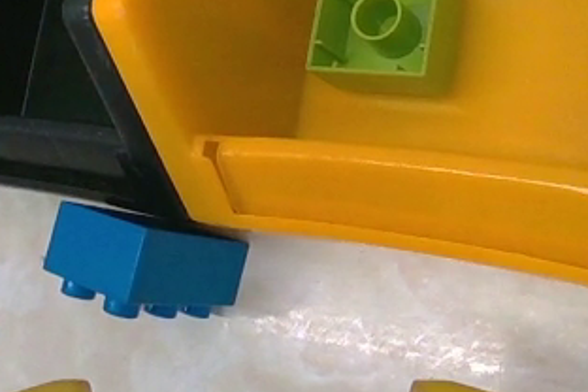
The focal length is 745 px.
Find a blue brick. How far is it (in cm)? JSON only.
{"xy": [147, 261], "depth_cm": 18.4}
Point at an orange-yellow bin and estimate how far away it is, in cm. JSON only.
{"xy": [549, 189], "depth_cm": 13.5}
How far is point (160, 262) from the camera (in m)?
0.188
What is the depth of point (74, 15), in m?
0.164
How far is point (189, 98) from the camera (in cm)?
17.2
